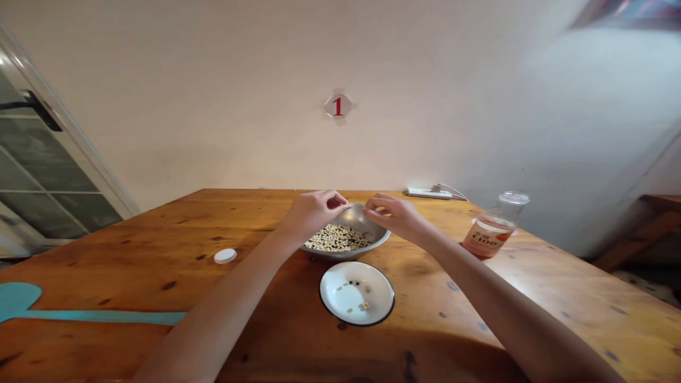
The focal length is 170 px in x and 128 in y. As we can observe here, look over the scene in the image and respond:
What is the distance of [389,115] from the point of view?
61.7 cm

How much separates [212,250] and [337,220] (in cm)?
31.1

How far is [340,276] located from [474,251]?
336 mm

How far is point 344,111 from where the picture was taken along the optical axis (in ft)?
2.03

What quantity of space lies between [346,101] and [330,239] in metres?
0.62

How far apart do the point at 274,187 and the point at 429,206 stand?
25.97 inches

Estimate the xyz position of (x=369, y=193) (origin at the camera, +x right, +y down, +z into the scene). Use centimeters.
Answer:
(15.7, 1.0, 73.5)

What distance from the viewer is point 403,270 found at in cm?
33.8

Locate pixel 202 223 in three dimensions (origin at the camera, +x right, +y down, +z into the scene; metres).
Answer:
(-0.388, 0.124, 0.491)

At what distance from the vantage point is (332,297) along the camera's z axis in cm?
26.5

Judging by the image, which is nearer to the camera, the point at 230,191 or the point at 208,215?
the point at 208,215

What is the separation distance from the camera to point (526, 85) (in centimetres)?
58.7

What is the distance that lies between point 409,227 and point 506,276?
0.30 metres

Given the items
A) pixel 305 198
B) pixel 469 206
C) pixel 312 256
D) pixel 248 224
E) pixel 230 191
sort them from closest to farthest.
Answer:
pixel 305 198
pixel 312 256
pixel 248 224
pixel 469 206
pixel 230 191

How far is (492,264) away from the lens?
0.35m

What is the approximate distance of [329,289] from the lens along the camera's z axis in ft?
0.89

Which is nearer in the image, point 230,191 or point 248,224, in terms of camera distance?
point 248,224

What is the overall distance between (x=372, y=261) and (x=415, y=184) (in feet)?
1.81

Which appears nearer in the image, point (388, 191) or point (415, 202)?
point (415, 202)

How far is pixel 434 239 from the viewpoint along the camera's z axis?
0.670 ft

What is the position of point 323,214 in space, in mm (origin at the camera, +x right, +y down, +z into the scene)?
(-14, 43, 236)

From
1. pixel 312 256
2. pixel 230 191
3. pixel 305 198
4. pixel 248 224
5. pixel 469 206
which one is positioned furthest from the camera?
pixel 230 191

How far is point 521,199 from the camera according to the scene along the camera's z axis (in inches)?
12.76
